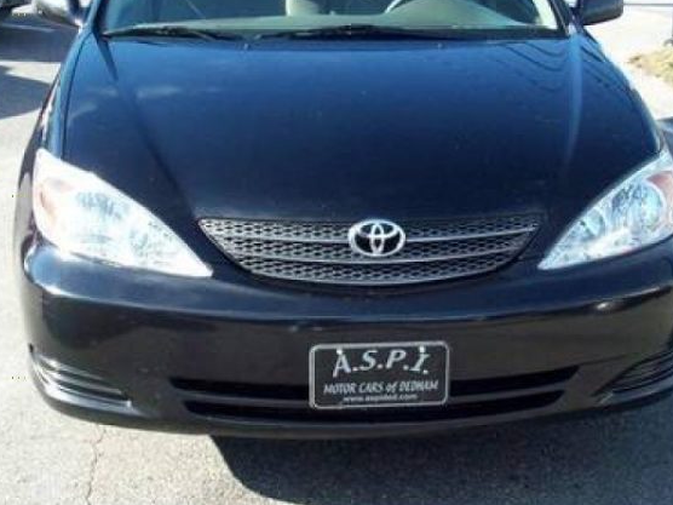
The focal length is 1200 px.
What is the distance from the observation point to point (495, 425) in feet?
10.5

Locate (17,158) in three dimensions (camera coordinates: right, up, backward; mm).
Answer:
(-1838, 545, -6937)

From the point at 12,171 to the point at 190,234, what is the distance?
384 centimetres

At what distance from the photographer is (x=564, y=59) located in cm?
405

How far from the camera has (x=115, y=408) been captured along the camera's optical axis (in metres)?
3.20

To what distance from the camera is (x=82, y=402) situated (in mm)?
3243

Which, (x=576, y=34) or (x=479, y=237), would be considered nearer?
(x=479, y=237)

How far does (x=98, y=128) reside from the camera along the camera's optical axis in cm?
347

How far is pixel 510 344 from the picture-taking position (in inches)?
121

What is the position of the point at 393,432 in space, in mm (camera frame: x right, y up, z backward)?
(150, -469, -3147)

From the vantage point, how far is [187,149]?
3356mm

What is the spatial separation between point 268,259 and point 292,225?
11cm

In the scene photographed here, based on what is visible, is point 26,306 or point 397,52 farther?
point 397,52

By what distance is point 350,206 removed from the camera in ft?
10.3

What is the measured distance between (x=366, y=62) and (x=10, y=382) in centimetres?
161

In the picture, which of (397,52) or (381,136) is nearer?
(381,136)

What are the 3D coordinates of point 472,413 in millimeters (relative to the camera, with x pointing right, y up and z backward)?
(357, -421, -3165)

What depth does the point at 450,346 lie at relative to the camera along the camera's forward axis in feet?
9.98

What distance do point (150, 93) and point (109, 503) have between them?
3.99 ft

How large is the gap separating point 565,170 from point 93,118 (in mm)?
1377

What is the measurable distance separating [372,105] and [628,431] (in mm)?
1299
